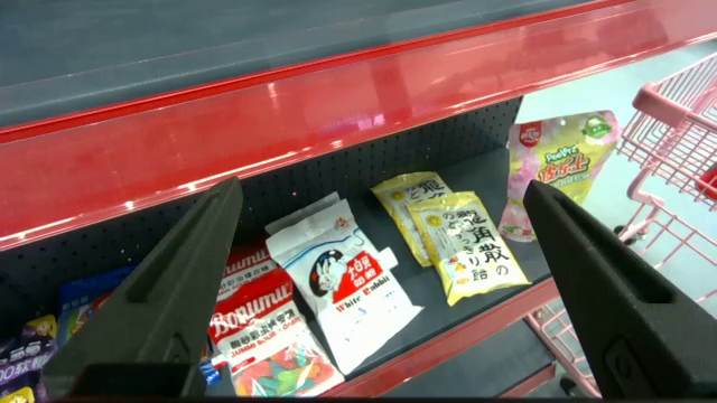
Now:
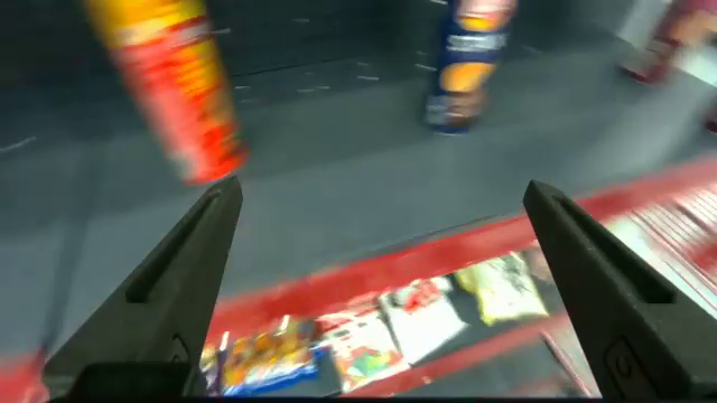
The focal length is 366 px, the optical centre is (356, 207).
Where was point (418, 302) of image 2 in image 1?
[354, 284]
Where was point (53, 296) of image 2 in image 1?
out of view
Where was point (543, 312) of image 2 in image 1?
[525, 282]
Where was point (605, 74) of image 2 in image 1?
out of view
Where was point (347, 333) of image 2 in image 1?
[249, 336]
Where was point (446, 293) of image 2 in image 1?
[395, 271]
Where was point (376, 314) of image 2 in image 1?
[292, 305]
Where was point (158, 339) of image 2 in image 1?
on the gripper
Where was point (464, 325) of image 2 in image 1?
[421, 310]
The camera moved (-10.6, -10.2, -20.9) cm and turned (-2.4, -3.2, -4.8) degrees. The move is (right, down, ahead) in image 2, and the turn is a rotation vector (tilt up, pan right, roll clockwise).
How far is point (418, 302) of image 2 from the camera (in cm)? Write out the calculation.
Match in image 1: (354, 284)
Lens distortion: small
With the camera's turn undone = (354, 284) rotated by (2.4, 3.2, 4.8) degrees = (369, 269)
Parallax in x = 369 - 418 = -49 px
Pixels from centre = 369 - 356 = 13 px
Depth = (focal length × move right - pixels from centre × move ahead) / parallax = (366 × (-10.6) - 13 × (-20.9)) / (-49) = (-3879.6 - (-271.7)) / (-49) = -3607.9 / (-49) = 73.6 cm
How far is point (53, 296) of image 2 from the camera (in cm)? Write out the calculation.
Match in image 1: out of view, so can't triangulate
Depth ≈ 32.8 cm
